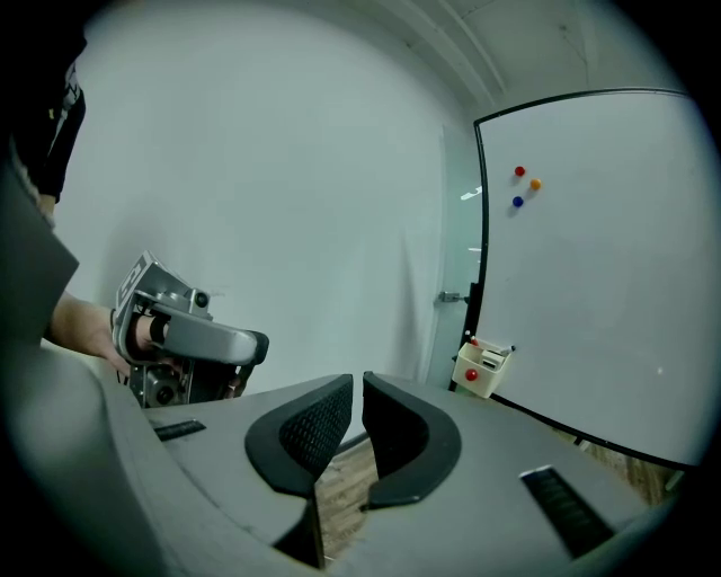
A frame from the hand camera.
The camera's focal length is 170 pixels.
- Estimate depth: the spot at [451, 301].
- About 1087 mm
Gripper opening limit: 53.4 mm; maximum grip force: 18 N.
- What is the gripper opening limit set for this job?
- 53.4 mm
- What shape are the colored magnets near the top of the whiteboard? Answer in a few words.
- Small and round
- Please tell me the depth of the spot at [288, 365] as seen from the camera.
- About 643 mm
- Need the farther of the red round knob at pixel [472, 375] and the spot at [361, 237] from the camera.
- The spot at [361, 237]
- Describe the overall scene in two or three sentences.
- A wide fisheye view looks past a pair of dark gripper fingers into a room with pale walls and a wood-look floor. A whiteboard with a few colored magnets and a small cream holder stands on the right. On the left, a person is holding a gray and black handheld device.
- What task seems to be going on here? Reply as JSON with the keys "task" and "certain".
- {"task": "a person is holding a handheld device near a whiteboard while the gripper in front holds nothing; the exact goal is unclear", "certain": false}
